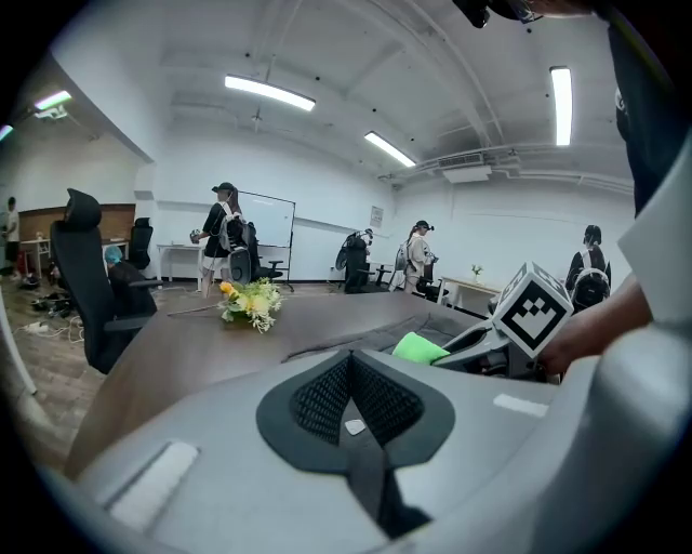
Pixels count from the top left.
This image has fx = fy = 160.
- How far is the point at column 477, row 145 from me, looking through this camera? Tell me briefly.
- Looks like 2.18m.
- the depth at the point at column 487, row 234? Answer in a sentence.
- That's 2.70m.
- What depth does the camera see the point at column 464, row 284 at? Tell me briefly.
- Somewhere near 2.18m.
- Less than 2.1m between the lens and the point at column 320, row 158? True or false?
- False.
